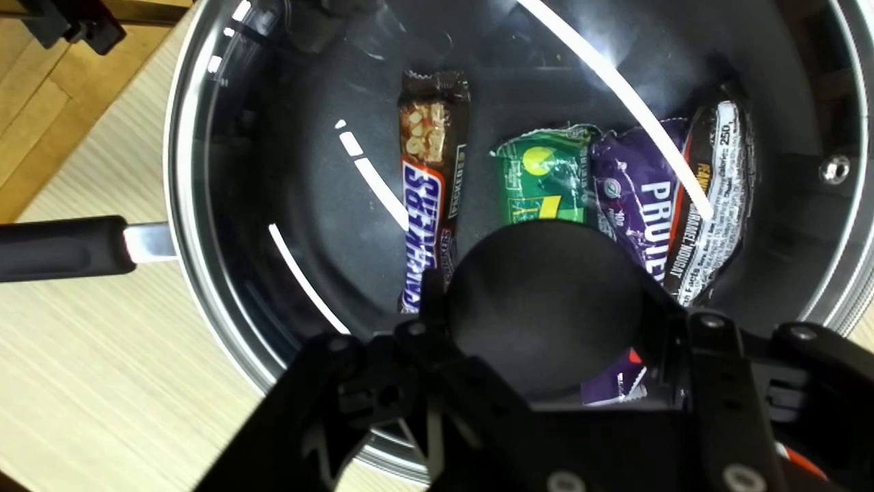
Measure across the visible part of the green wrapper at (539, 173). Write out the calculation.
Real size ≈ 4.2 cm
Endpoints: (498, 172), (589, 175)
Apparent size = √((589 - 498)² + (175 - 172)²) = 91 px
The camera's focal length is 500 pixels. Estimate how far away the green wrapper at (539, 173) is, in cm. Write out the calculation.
Depth = focal length × real size / apparent size = 500 × 4.2 / 91 = 23.1 cm
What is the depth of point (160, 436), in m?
0.345
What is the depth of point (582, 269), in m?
0.142
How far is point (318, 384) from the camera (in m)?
0.102
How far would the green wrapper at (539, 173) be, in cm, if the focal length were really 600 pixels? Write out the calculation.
Depth = focal length × real size / apparent size = 600 × 4.2 / 91 = 27.7 cm
